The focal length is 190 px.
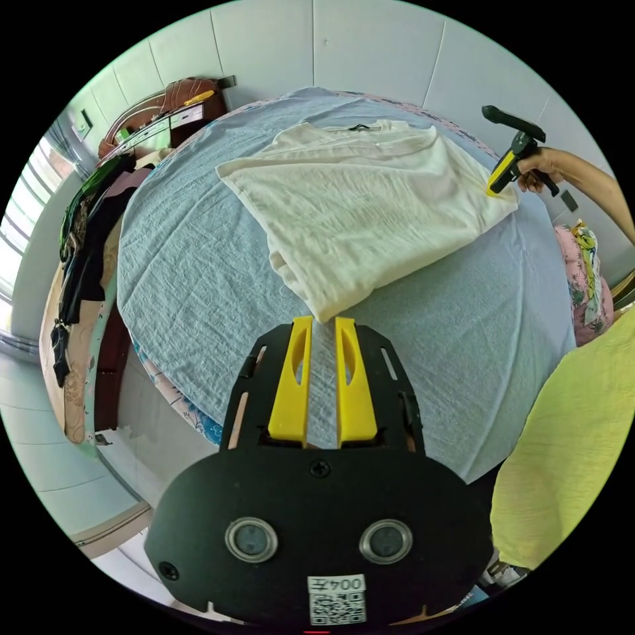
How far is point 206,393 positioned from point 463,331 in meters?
0.401

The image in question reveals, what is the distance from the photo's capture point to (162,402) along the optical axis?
0.223 m

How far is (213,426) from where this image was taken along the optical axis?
21.5cm

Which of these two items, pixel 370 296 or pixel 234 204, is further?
pixel 234 204

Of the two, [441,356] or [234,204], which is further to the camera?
[234,204]

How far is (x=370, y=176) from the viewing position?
28.9 centimetres

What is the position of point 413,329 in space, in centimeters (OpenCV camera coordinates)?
(13.5, 0.9, 24.8)

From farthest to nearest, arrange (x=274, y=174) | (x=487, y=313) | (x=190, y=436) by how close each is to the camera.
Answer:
1. (x=274, y=174)
2. (x=487, y=313)
3. (x=190, y=436)

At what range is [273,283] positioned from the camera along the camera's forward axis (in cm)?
26.2

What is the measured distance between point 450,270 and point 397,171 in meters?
0.253

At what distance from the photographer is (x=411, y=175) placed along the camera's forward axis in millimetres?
312

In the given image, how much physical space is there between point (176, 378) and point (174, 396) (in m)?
0.030

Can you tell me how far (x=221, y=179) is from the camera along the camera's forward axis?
298 mm

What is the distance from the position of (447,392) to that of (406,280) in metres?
0.181

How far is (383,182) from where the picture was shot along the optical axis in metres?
0.288

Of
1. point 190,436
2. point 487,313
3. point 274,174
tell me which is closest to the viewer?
point 190,436

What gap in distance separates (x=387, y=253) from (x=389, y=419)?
0.805 feet

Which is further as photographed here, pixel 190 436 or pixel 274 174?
pixel 274 174

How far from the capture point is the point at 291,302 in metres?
0.257

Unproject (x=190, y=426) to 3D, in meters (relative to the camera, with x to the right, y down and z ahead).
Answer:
(-0.196, 0.156, 0.217)

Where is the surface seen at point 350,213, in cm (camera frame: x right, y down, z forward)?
(5.0, -17.7, 27.1)

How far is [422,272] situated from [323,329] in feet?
0.609

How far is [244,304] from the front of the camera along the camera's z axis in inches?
10.08
